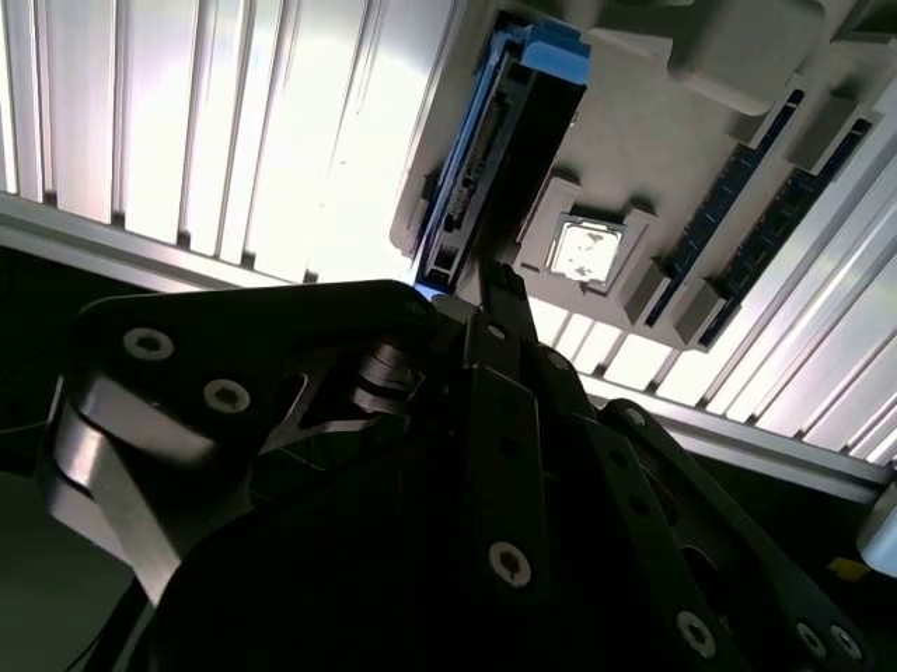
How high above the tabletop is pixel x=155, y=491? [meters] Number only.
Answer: 0.262
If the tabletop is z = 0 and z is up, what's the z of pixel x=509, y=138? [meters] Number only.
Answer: 0.156
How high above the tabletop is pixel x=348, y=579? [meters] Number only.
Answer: 0.272
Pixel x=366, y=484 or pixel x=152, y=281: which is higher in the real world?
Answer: pixel x=366, y=484
